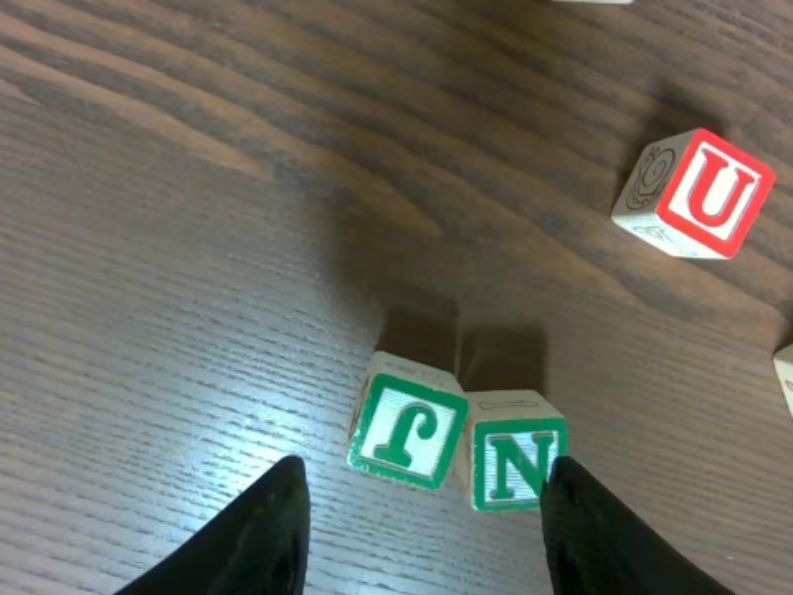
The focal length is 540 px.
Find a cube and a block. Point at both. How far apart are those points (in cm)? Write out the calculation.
Cube: at (408, 418), depth ≈ 15.7 cm
Block: at (699, 187), depth ≈ 16.0 cm
Difference across the image ≈ 11.1 cm
Depth difference = 16.0 − 15.7 = 0.3 cm
Distance = √(difference across the image² + depth difference²) = √(11.1² + 0.3²) = 11.1 cm
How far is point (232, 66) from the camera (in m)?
0.171
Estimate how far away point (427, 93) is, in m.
0.178
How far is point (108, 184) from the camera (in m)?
0.170
